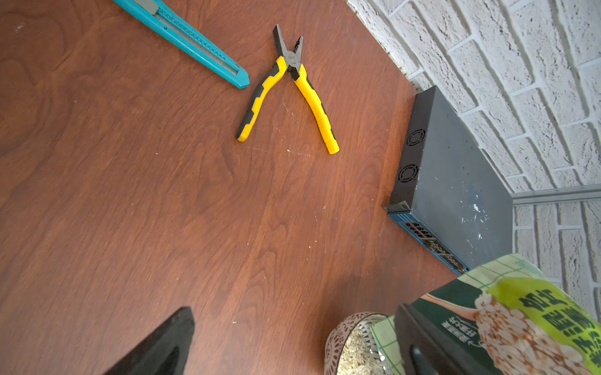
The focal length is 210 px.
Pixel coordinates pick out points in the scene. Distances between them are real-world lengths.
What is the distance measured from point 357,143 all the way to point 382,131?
0.078m

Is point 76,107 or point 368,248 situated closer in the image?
point 76,107

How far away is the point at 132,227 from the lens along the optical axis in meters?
0.186

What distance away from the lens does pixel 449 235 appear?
0.383m

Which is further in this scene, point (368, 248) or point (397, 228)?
point (397, 228)

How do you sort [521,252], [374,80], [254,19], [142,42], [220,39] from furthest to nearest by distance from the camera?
[521,252], [374,80], [254,19], [220,39], [142,42]

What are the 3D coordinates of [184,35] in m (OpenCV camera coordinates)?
(-0.116, -0.155, 0.219)

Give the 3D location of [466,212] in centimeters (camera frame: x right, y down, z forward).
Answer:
(34.9, 3.7, 43.0)

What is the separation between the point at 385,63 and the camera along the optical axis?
43.0 centimetres

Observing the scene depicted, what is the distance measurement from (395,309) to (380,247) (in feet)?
0.328

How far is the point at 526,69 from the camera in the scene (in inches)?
16.08

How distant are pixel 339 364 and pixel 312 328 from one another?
57 mm

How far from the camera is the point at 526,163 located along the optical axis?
1.913 feet

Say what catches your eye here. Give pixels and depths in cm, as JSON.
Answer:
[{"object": "breakfast bowl", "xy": [337, 338], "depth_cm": 23.5}]

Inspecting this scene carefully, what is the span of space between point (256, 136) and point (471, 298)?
0.278 m

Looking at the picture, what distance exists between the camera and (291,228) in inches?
10.59

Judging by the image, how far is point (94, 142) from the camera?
18.0cm

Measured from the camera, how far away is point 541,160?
55.8 cm
